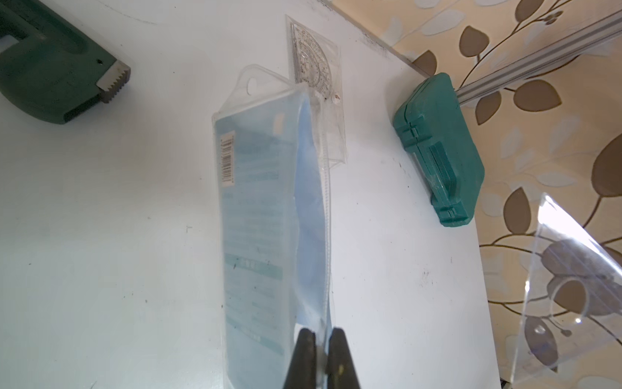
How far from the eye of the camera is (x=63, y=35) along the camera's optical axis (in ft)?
0.562

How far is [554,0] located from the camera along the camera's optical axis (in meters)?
0.441

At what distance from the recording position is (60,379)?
0.155 meters

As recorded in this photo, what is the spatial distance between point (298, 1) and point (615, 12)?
2.114 ft

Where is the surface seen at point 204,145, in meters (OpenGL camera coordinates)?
(-0.097, 0.042, -0.232)

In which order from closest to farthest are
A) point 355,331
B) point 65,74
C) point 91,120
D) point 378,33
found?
point 65,74
point 91,120
point 355,331
point 378,33

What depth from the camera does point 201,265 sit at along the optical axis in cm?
21.3

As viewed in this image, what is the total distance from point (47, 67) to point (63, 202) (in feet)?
0.257

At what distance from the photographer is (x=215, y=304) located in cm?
21.5

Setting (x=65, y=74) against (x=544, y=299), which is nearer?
(x=65, y=74)

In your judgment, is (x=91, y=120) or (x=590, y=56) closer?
(x=91, y=120)

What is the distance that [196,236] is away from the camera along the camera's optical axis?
0.215m

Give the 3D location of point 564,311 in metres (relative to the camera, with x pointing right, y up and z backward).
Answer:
(0.579, -0.249, -0.527)

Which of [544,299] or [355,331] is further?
[544,299]

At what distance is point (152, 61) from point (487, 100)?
78.9 centimetres

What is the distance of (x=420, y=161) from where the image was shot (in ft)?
1.446

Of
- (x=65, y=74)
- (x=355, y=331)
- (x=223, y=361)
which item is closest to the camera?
(x=65, y=74)

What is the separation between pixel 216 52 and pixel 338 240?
0.775ft

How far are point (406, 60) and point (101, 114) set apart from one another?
561 mm

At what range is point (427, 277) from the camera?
43.0 cm

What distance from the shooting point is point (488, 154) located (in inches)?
26.17

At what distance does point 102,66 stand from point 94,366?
18.8 cm

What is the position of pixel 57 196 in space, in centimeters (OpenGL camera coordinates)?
(-16.5, -0.1, -16.9)
